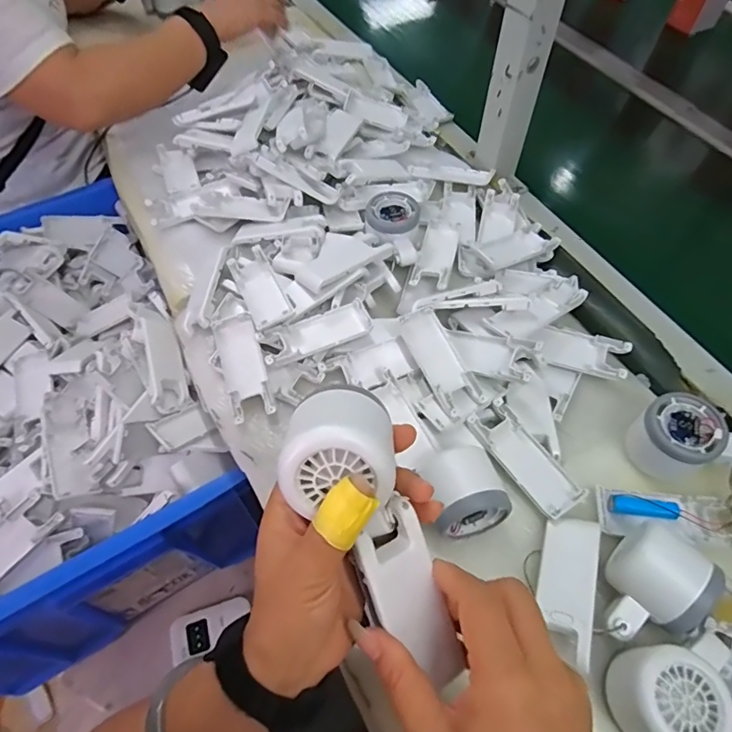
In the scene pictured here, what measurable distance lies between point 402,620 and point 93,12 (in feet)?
3.514

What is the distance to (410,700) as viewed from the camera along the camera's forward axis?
0.739ft

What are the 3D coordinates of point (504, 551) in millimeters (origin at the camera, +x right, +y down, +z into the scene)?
(109, 146, 386)

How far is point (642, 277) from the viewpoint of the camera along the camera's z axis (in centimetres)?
115.9

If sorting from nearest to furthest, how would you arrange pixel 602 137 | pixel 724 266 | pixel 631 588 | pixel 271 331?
pixel 631 588
pixel 271 331
pixel 724 266
pixel 602 137

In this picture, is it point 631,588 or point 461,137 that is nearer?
point 631,588

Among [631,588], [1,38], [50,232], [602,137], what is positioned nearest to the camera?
[631,588]

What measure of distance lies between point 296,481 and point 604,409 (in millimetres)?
336

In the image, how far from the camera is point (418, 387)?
18.24 inches

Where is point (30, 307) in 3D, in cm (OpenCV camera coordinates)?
(-41.7, -7.3, 61.1)

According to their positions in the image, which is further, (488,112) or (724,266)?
(724,266)

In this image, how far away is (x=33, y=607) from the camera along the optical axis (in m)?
0.417

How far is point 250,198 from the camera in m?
0.569

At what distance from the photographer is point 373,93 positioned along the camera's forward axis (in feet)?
2.336

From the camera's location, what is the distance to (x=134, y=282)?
2.126 feet

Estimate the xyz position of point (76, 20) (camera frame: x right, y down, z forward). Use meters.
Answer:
(-0.496, -0.593, 0.843)

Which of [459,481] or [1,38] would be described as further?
[1,38]

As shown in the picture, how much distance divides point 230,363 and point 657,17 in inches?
42.99

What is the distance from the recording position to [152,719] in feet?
0.924

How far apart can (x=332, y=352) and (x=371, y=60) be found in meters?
0.553

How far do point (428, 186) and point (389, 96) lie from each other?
19.9 cm

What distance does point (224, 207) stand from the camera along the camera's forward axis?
0.556m

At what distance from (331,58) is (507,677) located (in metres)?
0.841
